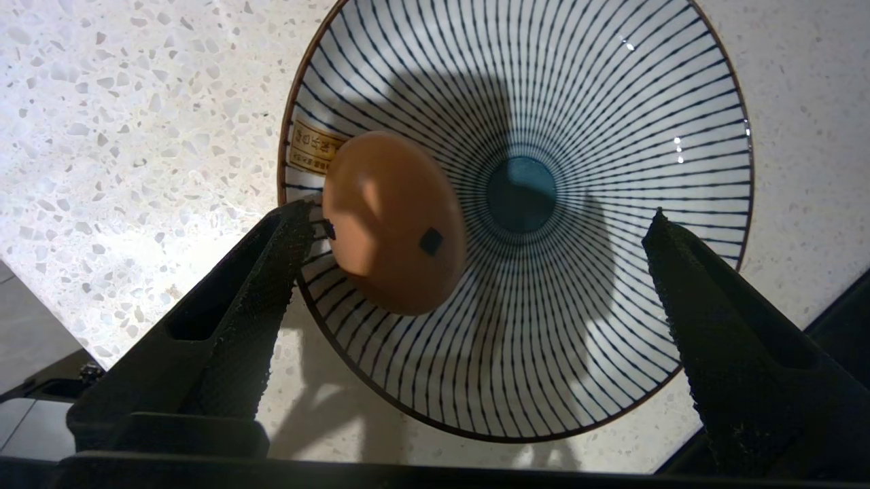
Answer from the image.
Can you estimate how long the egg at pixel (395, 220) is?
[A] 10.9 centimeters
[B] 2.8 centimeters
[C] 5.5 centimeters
C
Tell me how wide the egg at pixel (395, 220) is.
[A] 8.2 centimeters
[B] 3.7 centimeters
B
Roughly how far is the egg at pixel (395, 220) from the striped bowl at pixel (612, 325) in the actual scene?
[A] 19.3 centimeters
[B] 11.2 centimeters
B
